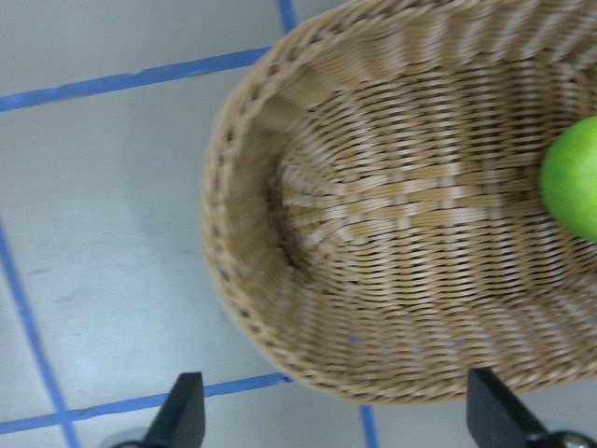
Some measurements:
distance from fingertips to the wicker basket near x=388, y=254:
16.1 centimetres.
